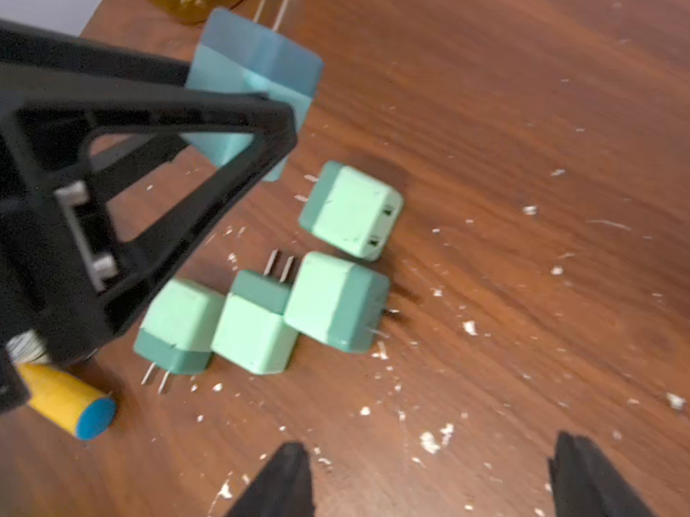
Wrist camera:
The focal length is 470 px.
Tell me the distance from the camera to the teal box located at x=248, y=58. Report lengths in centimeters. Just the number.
16.1
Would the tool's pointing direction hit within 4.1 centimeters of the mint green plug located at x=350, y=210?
No.
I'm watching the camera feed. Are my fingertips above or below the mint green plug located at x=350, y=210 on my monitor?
Below.
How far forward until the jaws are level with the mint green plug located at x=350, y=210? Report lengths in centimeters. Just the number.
18.0
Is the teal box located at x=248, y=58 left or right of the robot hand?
left
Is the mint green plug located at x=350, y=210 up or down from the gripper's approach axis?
down
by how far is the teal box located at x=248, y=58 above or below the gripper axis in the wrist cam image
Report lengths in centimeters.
5.6 up
